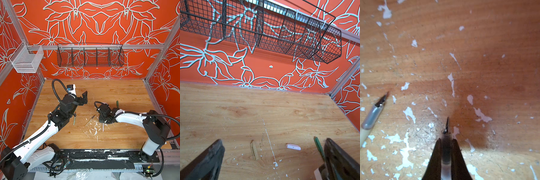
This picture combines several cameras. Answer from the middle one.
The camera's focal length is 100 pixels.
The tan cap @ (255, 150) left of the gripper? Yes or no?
Yes.

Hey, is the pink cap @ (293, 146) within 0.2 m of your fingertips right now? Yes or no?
No.

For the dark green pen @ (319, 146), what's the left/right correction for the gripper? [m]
Something like 0.206 m to the right.

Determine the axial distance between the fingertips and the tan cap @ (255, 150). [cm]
Approximately 16.4 cm.

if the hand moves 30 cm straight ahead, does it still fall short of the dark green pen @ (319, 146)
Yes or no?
No.

